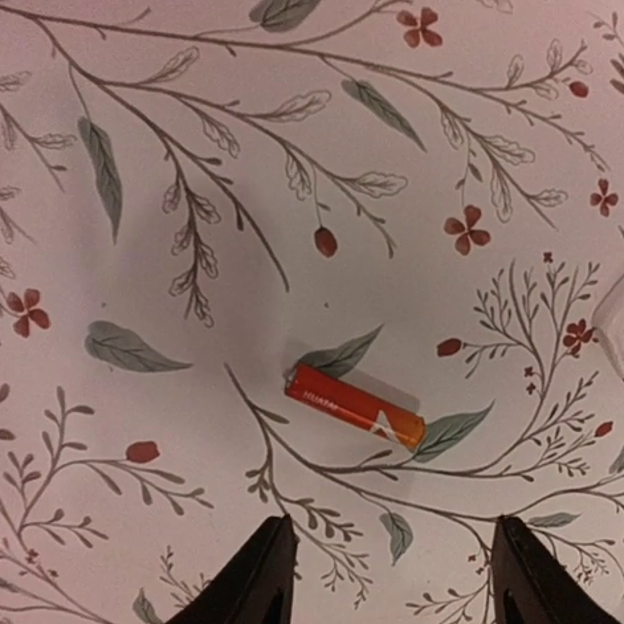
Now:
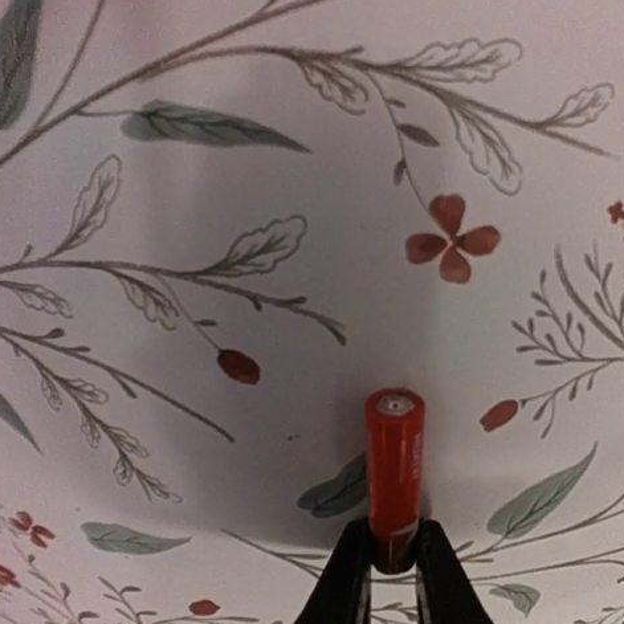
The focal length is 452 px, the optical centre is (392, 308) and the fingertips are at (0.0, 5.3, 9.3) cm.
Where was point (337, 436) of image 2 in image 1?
[353, 315]
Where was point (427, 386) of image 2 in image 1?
[420, 305]
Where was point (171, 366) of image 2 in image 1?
[282, 221]
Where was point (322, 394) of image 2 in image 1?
[362, 282]
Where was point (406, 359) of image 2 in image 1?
[416, 282]
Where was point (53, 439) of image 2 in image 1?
[139, 234]
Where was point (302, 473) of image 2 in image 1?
[317, 336]
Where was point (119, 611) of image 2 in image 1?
[45, 436]
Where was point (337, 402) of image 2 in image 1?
[367, 291]
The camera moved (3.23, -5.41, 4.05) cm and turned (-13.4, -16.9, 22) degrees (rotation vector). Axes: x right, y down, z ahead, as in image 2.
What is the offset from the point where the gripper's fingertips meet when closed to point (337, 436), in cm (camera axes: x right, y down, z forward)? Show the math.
Same point in image 1: (353, 315)
Lens distortion: small
Without the rotation = (353, 315) rotated by (13.4, 16.9, -22) degrees = (470, 197)
Parallax in y = 197 - 436 = -239 px
Pixels from centre = 197 - 308 = -111 px
Depth = (focal length * move down - pixels from centre * move ahead) / parallax = (452 * (-5.41) - (-111) * 4.05) / (-239) = (-2445.32 - (-449.55)) / (-239) = -1995.77 / (-239) = 8.4 cm
Right of the camera = (x - centre x) * depth / focal length = (337 - 392) * 8.4 / 452 = -1.0 cm
Down from the camera = (y - centre y) * depth / focal length = (436 - 308) * 8.4 / 452 = 2.4 cm
From the fingertips = (right, down, depth) - fingertips = (-1.0, 2.4, 8.4) - (0.0, 5.3, 9.3) = (-1.0, -2.9, -0.9) cm
Is that point where the fingertips would close? no
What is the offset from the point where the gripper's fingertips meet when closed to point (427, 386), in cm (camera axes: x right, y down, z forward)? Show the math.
Same point in image 1: (420, 305)
Lens distortion: small
Without the rotation = (420, 305) rotated by (13.4, 16.9, -22) degrees = (536, 157)
Parallax in y = 157 - 386 = -229 px
Pixels from centre = 157 - 308 = -151 px
Depth = (focal length * move down - pixels from centre * move ahead) / parallax = (452 * (-5.41) - (-151) * 4.05) / (-229) = (-2445.32 - (-611.55)) / (-229) = -1833.77 / (-229) = 8.0 cm
Right of the camera = (x - centre x) * depth / focal length = (427 - 392) * 8.0 / 452 = 0.6 cm
Down from the camera = (y - centre y) * depth / focal length = (386 - 308) * 8.0 / 452 = 1.4 cm
From the fingertips = (right, down, depth) - fingertips = (0.6, 1.4, 8.0) - (0.0, 5.3, 9.3) = (0.6, -3.9, -1.3) cm
Is that point where the fingertips would close? no
